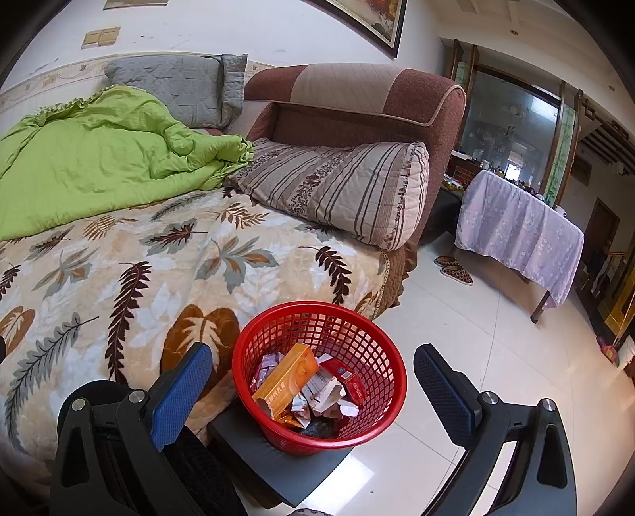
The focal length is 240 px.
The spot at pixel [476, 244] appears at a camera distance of 152.1 cm.
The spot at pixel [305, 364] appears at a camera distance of 31.0 cm.
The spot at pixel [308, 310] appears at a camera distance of 35.3 cm.
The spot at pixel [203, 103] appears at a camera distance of 78.1 cm.
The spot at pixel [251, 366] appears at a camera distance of 29.6 cm.
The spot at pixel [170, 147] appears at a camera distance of 64.8 cm.
